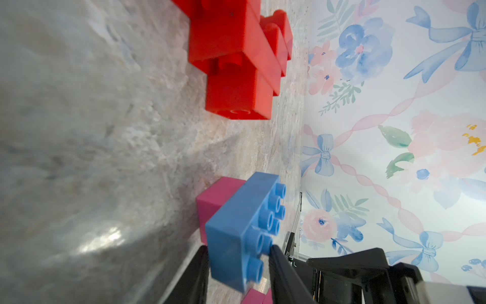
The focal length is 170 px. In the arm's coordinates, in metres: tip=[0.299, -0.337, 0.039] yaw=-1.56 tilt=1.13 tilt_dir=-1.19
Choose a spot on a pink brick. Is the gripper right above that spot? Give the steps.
Pink brick: pixel (212, 199)
Where the gripper would land: (204, 238)
Error right in the picture ≈ -0.004 m
Error up in the picture ≈ 0.027 m
Picture right, in the arm's axes = (cos(yaw), sin(yaw)) = (cos(-1.56), sin(-1.56)) = (0.011, -1.000)
Picture up, in the arm's axes = (-sin(yaw), cos(yaw)) = (1.000, 0.011)
Move = error right × picture right + error up × picture up = -0.004 × (0.011, -1.000) + 0.027 × (1.000, 0.011) = (0.027, 0.004) m
New position = tip + move = (0.299, -0.337) + (0.027, 0.004) = (0.326, -0.333) m
Length of the move = √(0.027² + 0.004²) = 0.027 m
Lined up (within 0.02 m)? 0.027 ≥ 0.02, so no
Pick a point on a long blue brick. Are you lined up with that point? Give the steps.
Long blue brick: pixel (237, 231)
Where the gripper would land: (204, 238)
Error right in the picture ≈ -0.018 m (as if seen from straight overhead; perspective puts the point's pixel right of the landing spot)
Error up in the picture ≈ 0.023 m
Picture right, in the arm's axes = (cos(yaw), sin(yaw)) = (cos(-1.56), sin(-1.56)) = (0.011, -1.000)
Picture up, in the arm's axes = (-sin(yaw), cos(yaw)) = (1.000, 0.011)
Move = error right × picture right + error up × picture up = -0.018 × (0.011, -1.000) + 0.023 × (1.000, 0.011) = (0.023, 0.018) m
New position = tip + move = (0.299, -0.337) + (0.023, 0.018) = (0.322, -0.319) m
Length of the move = √(0.023² + 0.018²) = 0.029 m
Lined up (within 0.02 m)? 0.029 ≥ 0.02, so no
